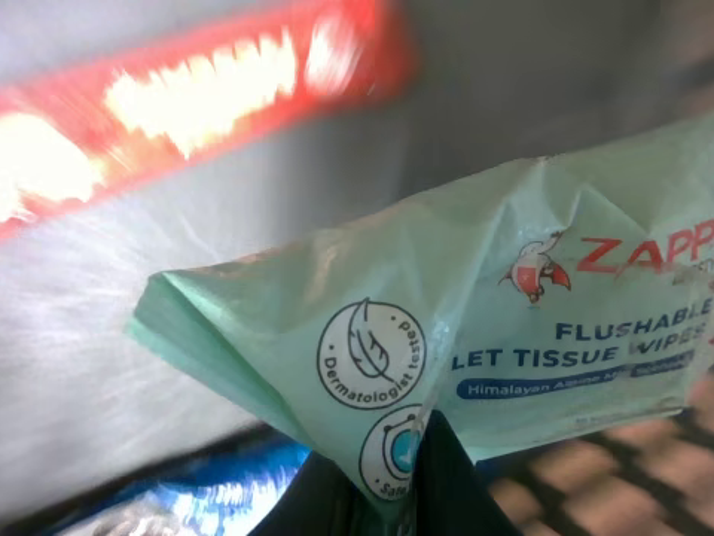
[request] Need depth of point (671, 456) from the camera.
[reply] 18.0 cm
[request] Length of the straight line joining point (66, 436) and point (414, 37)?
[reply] 16.9 cm
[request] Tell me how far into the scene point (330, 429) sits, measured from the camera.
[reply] 6.7 cm
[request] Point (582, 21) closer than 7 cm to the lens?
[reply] No
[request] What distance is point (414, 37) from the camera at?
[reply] 14.7 cm
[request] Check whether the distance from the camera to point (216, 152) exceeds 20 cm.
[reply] No
